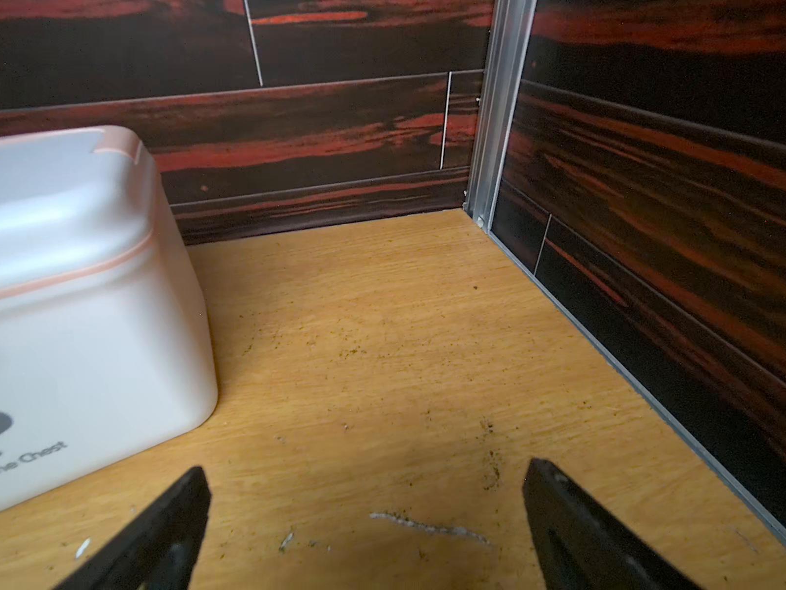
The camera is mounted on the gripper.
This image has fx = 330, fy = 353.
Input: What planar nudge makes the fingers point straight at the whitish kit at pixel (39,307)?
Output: Adjust 6 inches left and 1 inch up.
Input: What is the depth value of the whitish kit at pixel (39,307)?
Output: Estimated at 6 inches.
